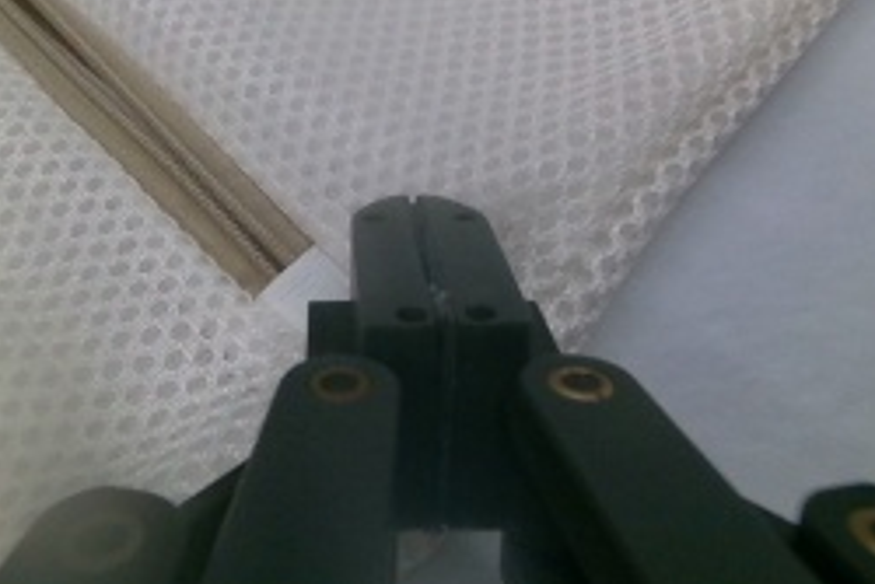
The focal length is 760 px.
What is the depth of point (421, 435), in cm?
7.3
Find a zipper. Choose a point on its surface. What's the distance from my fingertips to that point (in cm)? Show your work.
Where the fingertips would meet: at (405, 260), depth ≈ 11.2 cm
Zipper: at (131, 120), depth ≈ 11.5 cm
Ahead = object depth − fingertip depth = 11.5 − 11.2 = 0.3 cm
Right of the fingertips ≈ -4.1 cm
Down from the fingertips ≈ -2.1 cm
Straight-line distance = √(ahead² + right² + down²) = √(0.3² + (-4.1)² + (-2.1)²) = 4.6 cm
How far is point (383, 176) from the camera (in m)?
0.102
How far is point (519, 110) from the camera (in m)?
0.105
